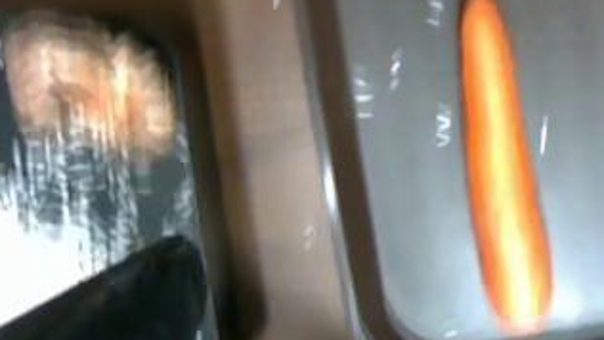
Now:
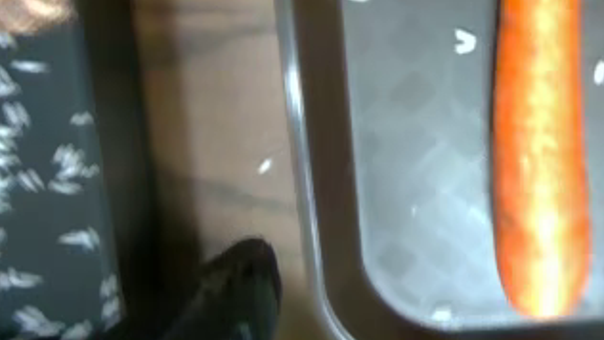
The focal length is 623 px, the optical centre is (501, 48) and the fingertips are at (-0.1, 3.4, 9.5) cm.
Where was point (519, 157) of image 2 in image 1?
[488, 202]
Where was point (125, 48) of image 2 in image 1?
[210, 157]
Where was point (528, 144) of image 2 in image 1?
[493, 191]
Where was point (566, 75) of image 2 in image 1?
[513, 138]
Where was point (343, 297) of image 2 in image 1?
[374, 327]
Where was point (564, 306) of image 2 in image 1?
[536, 310]
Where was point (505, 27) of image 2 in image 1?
[469, 110]
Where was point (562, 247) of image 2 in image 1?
[527, 264]
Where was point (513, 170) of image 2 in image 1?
[485, 212]
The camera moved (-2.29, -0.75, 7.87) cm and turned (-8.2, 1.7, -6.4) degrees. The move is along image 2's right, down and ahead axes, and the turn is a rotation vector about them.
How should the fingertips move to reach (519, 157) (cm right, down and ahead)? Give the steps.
Match in image 1: (488, 202)
Lens distortion: small
Without the rotation = (488, 202) rotated by (8.2, -1.7, 6.4) degrees = (458, 107)
Shift in x = 458 - 519 = -61 px
Pixels from centre = 458 - 501 = -43 px
Depth = (focal length * move right - pixels from centre * move ahead) / shift = (623 * (-2.29) - (-43) * 7.87) / (-61) = (-1426.67 - (-338.41)) / (-61) = -1088.26 / (-61) = 17.8 cm
Right of the camera = (x - centre x) * depth / focal length = (519 - 501) * 17.8 / 623 = 0.5 cm
Down from the camera = (y - centre y) * depth / focal length = (157 - 48) * 17.8 / 623 = 3.1 cm
From the fingertips = (right, down, depth) - fingertips = (0.5, 3.1, 17.8) - (-0.1, 3.4, 9.5) = (0.6, -0.3, 8.3) cm
Between the fingers? no
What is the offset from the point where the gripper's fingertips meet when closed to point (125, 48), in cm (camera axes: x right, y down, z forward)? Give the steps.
Match in image 1: (210, 157)
Lens distortion: small
Without the rotation = (210, 157) rotated by (8.2, -1.7, 6.4) degrees = (185, 34)
Shift in x = 185 - 125 = 60 px
Pixels from centre = 185 - 501 = -316 px
Depth = (focal length * move right - pixels from centre * move ahead) / shift = (623 * (-2.29) - (-316) * 7.87) / 60 = (-1426.67 - (-2486.92)) / 60 = 1060.25 / 60 = 17.7 cm
Right of the camera = (x - centre x) * depth / focal length = (125 - 501) * 17.7 / 623 = -10.7 cm
Down from the camera = (y - centre y) * depth / focal length = (48 - 48) * 17.7 / 623 = 0.0 cm
From the fingertips = (right, down, depth) - fingertips = (-10.7, 0.0, 17.7) - (-0.1, 3.4, 9.5) = (-10.6, -3.4, 8.2) cm
Between the fingers? no
